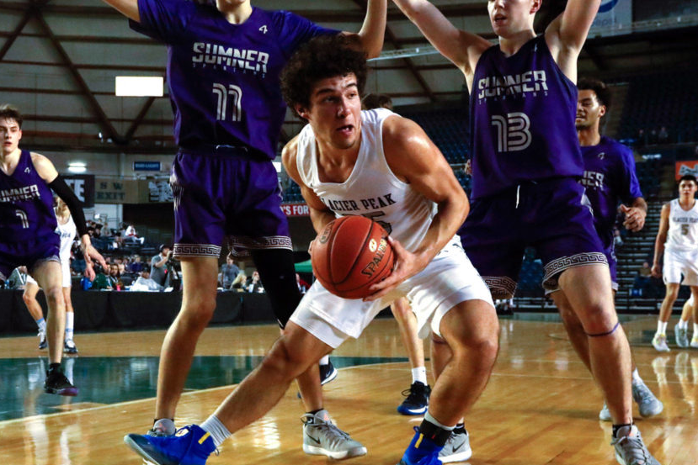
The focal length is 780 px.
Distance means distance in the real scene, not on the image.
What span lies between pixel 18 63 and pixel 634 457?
2595cm

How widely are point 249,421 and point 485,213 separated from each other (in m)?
1.42

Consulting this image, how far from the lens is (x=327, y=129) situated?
272cm

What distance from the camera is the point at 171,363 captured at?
3151mm

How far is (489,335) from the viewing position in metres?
2.73

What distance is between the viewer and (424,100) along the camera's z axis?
2815cm

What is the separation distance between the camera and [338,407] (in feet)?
15.2

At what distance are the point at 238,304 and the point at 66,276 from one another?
20.3 feet

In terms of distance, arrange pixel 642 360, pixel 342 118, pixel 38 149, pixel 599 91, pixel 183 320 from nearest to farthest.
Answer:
pixel 342 118 < pixel 183 320 < pixel 599 91 < pixel 642 360 < pixel 38 149

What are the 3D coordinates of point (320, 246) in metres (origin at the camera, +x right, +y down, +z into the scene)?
(-0.09, 0.05, 2.57)

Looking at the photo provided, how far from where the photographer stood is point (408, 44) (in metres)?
24.8

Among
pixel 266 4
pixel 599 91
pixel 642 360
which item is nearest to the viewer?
pixel 599 91

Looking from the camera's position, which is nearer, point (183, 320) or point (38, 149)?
point (183, 320)

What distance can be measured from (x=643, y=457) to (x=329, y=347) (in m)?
1.22

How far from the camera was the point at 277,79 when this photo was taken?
3.44 metres

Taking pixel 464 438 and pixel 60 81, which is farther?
pixel 60 81

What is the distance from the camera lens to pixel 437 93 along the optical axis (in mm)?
27688

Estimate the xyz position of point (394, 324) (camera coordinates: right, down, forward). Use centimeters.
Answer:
(87, 178, 1504)

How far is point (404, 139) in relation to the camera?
2710 millimetres

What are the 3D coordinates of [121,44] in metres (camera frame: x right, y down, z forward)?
(-7.31, -6.04, 24.91)

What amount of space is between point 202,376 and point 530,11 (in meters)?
3.96

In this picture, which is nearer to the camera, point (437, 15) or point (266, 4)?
point (437, 15)

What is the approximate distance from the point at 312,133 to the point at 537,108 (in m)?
1.07
